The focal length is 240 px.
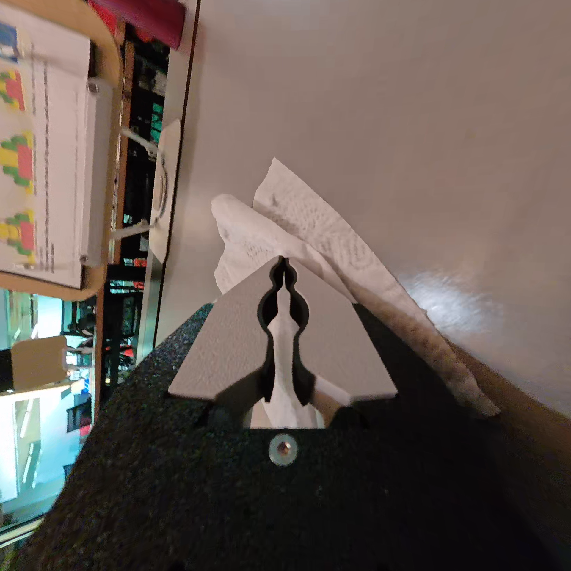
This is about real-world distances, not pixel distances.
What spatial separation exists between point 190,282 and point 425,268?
277 mm

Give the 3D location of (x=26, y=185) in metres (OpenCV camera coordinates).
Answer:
(-0.312, -0.120, 0.289)

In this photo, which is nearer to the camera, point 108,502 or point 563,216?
point 108,502

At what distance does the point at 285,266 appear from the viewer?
0.129 meters

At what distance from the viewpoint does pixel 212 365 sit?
2.84 inches

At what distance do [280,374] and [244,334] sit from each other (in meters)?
0.079

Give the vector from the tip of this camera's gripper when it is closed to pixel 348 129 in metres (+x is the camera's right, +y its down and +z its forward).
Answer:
(0.032, -0.065, -0.031)

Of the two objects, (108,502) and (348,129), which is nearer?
(108,502)

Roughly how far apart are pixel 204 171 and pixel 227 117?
0.224ft

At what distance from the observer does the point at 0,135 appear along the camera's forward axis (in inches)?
10.61

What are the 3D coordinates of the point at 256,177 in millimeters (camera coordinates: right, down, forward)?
(-23, -86, 190)

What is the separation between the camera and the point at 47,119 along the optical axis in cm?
26.9

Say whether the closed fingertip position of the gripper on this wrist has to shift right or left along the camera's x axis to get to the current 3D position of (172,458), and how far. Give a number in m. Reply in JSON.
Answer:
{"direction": "left", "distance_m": 0.023}

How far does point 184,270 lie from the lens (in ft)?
1.089

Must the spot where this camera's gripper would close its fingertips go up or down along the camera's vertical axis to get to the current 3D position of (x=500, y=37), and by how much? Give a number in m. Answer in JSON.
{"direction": "up", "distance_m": 0.065}

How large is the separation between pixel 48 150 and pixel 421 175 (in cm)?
39.5

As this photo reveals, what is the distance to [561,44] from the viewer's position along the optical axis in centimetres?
6.6

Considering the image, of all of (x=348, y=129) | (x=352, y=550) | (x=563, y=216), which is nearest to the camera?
(x=352, y=550)

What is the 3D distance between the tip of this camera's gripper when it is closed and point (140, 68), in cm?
201.5

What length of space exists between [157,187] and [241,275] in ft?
1.192

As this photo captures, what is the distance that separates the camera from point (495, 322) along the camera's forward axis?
7.5 centimetres

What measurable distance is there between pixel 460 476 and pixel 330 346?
41 mm

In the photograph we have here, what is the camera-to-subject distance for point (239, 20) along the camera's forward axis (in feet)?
0.731

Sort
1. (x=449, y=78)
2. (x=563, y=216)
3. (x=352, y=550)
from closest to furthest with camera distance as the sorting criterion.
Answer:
(x=352, y=550)
(x=563, y=216)
(x=449, y=78)

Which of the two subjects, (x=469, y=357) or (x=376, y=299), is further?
(x=376, y=299)

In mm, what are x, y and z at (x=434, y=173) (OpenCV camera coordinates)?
(56, -42, 90)

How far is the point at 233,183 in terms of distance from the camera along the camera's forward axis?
0.222 metres
